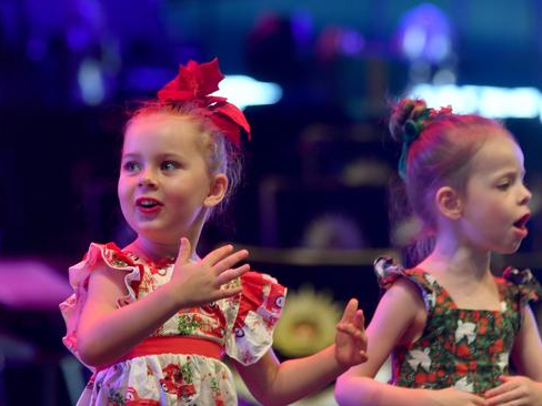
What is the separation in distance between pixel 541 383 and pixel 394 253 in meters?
3.89

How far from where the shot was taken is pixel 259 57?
15.1m

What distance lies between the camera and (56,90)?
13.1 meters

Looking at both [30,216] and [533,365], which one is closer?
[533,365]

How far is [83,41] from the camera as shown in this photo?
14199 millimetres

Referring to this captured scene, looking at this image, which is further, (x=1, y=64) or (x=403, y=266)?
(x=1, y=64)

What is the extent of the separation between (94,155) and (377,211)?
2.29 m

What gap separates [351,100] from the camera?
49.2 ft

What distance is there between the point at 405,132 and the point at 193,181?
3.17 feet

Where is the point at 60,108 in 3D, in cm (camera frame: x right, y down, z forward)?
(-113, -51, 1246)

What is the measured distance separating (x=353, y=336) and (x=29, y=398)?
20.3 feet

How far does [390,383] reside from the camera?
532 centimetres

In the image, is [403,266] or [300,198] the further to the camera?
[300,198]

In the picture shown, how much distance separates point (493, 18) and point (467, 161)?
565 inches

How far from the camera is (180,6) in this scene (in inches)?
711

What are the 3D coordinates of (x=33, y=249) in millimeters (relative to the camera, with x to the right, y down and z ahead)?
(-1239, 241, 12121)

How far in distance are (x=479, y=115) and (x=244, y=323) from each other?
102cm

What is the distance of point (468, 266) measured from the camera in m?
5.31

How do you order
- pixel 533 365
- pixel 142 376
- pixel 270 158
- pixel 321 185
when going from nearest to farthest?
pixel 142 376 → pixel 533 365 → pixel 321 185 → pixel 270 158

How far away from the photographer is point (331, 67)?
1503 centimetres

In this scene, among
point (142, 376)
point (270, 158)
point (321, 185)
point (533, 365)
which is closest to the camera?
point (142, 376)

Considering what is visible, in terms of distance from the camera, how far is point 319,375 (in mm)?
4683

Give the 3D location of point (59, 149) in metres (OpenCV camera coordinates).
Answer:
(-1.15, -0.29, 12.57)
